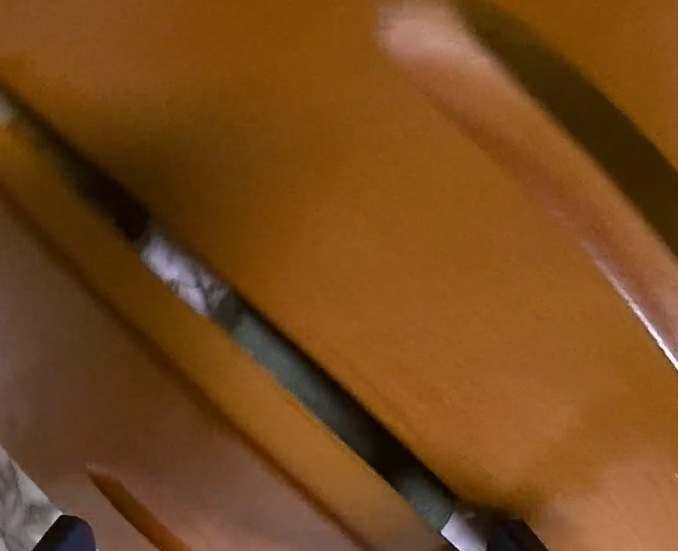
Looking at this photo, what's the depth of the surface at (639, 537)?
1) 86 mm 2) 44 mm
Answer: 1
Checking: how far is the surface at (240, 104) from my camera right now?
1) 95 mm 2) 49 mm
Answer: 1
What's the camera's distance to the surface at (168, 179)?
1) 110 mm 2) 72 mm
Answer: 1
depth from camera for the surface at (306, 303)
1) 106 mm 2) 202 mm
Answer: 1
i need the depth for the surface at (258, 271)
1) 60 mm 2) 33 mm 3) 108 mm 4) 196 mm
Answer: 3
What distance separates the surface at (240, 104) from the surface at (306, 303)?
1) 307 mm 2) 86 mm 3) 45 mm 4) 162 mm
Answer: 3
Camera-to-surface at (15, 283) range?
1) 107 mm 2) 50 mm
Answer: 1
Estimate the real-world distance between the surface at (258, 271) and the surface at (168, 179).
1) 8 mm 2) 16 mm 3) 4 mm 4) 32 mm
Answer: 4
